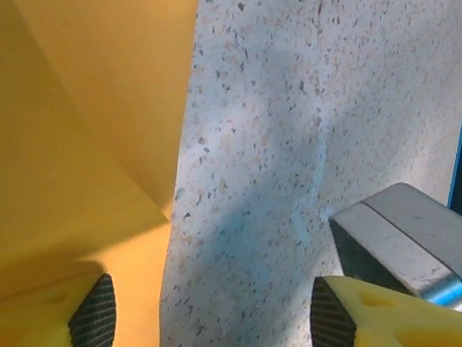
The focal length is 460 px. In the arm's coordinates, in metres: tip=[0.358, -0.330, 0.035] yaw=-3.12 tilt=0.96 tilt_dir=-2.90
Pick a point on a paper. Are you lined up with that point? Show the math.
Paper: at (14, 25)
Where the gripper would land, going straight down: (136, 261)
Error right in the picture: about -0.024 m
Error up in the picture: about 0.056 m
Picture right, in the arm's axes = (cos(yaw), sin(yaw)) = (cos(-3.12), sin(-3.12)) = (-1.000, -0.022)
Picture up, in the arm's axes = (-sin(yaw), cos(yaw)) = (0.022, -1.000)
Move = error right * picture right + error up * picture up = -0.024 * (-1.000, -0.022) + 0.056 * (0.022, -1.000) = (0.025, -0.055) m
Target = tip + move = (0.358, -0.330) + (0.025, -0.055) = (0.383, -0.385) m
Distance to move = sqrt(0.025^2 + (-0.055)^2) = 0.060 m
Lined up (within 0.02 m)? 0.060 >= 0.02, so no
